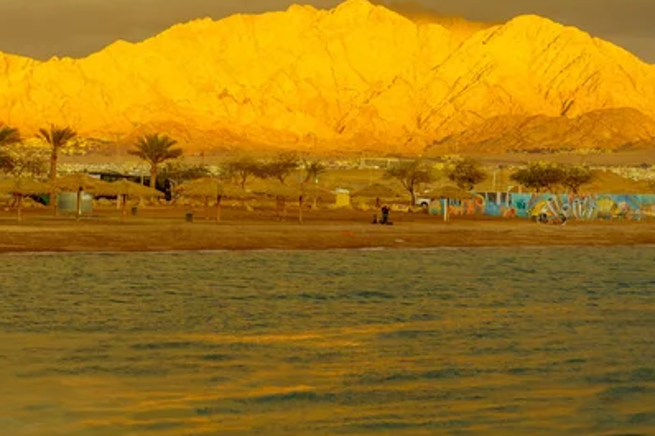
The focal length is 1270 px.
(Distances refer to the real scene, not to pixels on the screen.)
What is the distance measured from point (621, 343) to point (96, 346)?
10.9 metres

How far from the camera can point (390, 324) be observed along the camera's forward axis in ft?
97.6

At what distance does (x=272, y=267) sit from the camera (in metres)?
50.9

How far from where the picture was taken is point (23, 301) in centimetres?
3315

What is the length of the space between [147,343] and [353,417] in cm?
893

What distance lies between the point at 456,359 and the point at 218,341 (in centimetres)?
503

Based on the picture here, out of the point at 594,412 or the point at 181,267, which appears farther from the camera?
the point at 181,267

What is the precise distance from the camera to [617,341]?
27185 mm

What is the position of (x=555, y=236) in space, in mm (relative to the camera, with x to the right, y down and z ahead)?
(14126, 1121, 79043)

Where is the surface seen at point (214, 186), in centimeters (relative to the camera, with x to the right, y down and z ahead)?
(-705, -195, 7967)

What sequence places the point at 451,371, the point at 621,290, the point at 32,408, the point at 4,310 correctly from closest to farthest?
the point at 32,408 → the point at 451,371 → the point at 4,310 → the point at 621,290

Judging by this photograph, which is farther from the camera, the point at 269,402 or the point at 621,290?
the point at 621,290

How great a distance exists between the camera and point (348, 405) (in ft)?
58.7

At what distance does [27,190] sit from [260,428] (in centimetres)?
6052

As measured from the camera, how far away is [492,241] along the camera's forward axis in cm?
7337

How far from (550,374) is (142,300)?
623 inches

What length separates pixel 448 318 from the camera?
31421mm

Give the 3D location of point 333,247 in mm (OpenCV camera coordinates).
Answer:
(292, 1502, 64754)

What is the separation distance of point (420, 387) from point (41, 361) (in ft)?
22.3

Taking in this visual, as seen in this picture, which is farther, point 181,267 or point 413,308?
point 181,267

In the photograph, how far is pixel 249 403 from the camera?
1781 cm

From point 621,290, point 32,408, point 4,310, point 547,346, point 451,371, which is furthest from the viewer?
point 621,290

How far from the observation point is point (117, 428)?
15.8 metres
